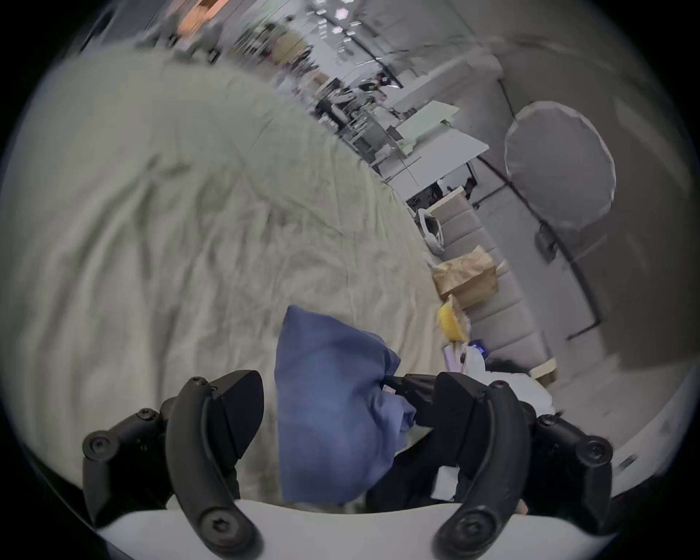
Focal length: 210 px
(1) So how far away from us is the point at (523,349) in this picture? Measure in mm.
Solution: 686 millimetres from the camera.
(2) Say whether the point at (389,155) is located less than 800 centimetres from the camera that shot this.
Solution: Yes.
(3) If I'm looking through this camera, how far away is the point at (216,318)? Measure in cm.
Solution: About 13.3 centimetres from the camera.
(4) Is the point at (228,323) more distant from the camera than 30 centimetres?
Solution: No.
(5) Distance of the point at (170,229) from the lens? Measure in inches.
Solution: Roughly 4.9 inches.
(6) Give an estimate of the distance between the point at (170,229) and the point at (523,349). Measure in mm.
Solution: About 1141 millimetres, straight-line.
